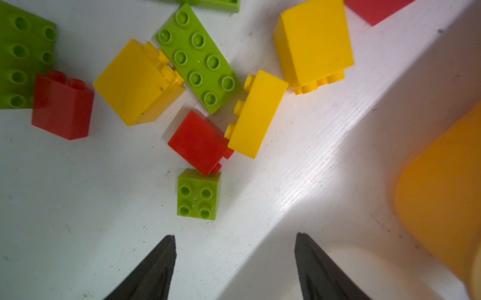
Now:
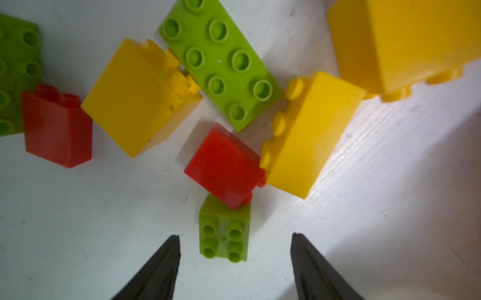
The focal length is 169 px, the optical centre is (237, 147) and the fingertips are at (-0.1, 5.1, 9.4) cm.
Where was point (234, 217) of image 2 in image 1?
[206, 181]
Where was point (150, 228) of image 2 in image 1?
[135, 200]
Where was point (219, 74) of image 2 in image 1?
[198, 70]
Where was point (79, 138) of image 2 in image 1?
[80, 115]
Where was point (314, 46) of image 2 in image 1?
[265, 57]
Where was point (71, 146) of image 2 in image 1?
[73, 121]
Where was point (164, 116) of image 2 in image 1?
[156, 95]
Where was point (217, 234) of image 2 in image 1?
[192, 195]
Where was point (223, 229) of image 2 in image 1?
[197, 190]
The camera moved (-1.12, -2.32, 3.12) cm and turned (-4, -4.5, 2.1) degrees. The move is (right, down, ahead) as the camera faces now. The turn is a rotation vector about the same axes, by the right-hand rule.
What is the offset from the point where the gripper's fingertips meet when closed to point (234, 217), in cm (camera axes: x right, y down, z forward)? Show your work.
In image 1: (206, 181)
Lens distortion: small
Corrected for the turn = (206, 181) rotated by (4, 4.5, -2.1) degrees = (221, 169)
Shift in y = 169 - 217 = -48 px
Pixels from centre = 169 - 147 = 22 px
Depth = (focal length × move down - pixels from centre × move ahead) / shift = (169 × (-2.32) - 22 × 3.12) / (-48) = (-392.08 - 68.64) / (-48) = -460.72 / (-48) = 9.6 cm
Right of the camera ≈ -0.1 cm
Down from the camera ≈ 3.7 cm
From the fingertips = (right, down, depth) - fingertips = (-0.1, 3.7, 9.6) - (-0.1, 5.1, 9.4) = (0.0, -1.4, 0.2) cm
Between the fingers? maybe
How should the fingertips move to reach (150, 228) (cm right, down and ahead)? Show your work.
In image 1: (135, 200)
Lens distortion: small
Corrected for the turn = (135, 200) rotated by (4, 4.5, -2.1) degrees = (156, 189)
Shift in y = 189 - 228 = -39 px
Pixels from centre = 189 - 147 = 42 px
Depth = (focal length × move down - pixels from centre × move ahead) / shift = (169 × (-2.32) - 42 × 3.12) / (-39) = (-392.08 - 131.04) / (-39) = -523.12 / (-39) = 13.4 cm
Right of the camera ≈ -6.9 cm
Down from the camera ≈ 6.0 cm
From the fingertips = (right, down, depth) - fingertips = (-6.9, 6.0, 13.4) - (-0.1, 5.1, 9.4) = (-6.8, 0.9, 4.0) cm
Between the fingers? no
